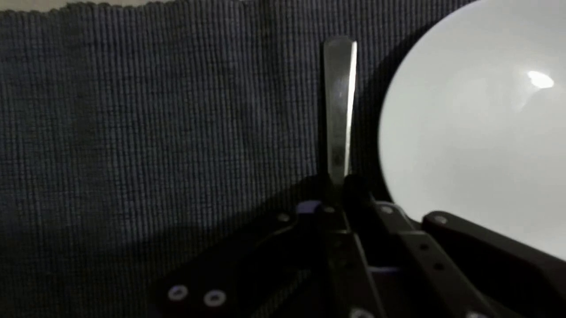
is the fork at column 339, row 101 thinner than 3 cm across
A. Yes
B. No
A
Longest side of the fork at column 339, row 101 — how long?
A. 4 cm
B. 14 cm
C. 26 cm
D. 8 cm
D
